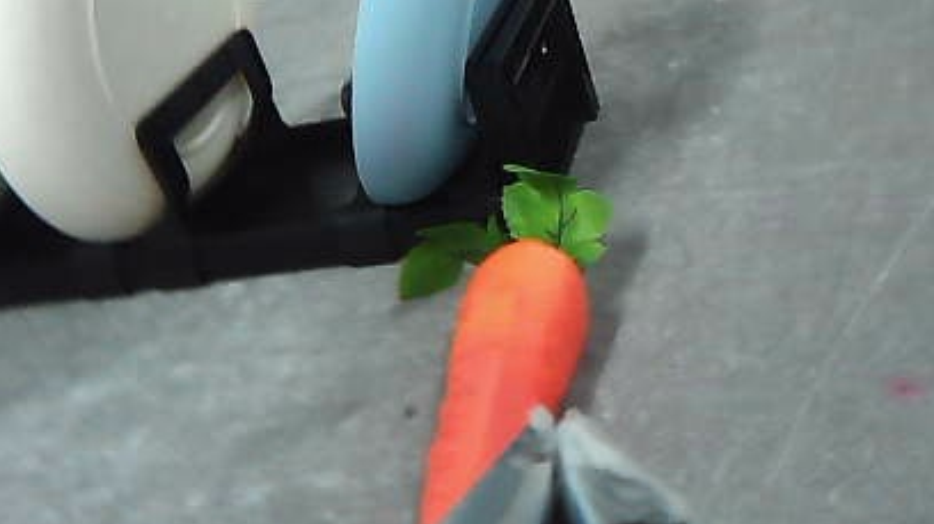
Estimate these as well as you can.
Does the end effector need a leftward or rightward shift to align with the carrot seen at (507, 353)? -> left
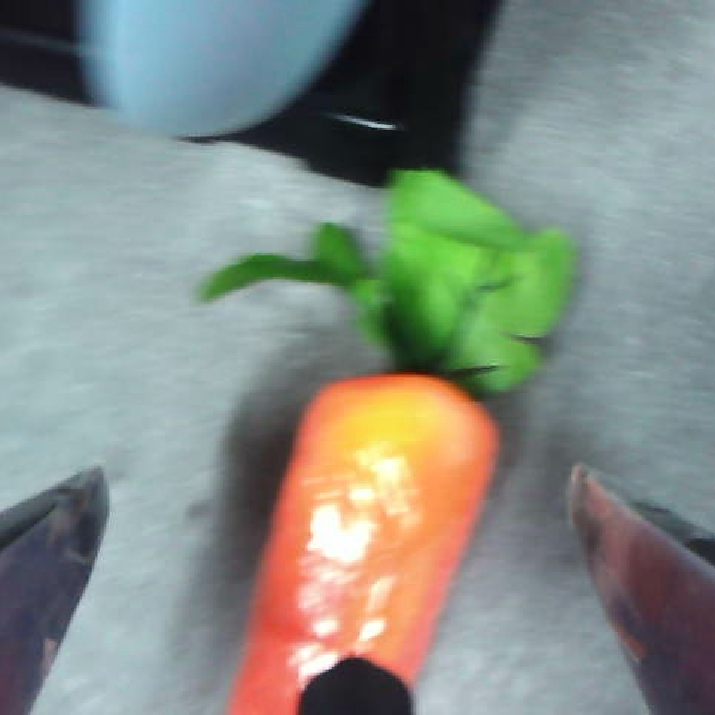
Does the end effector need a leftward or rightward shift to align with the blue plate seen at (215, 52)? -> left
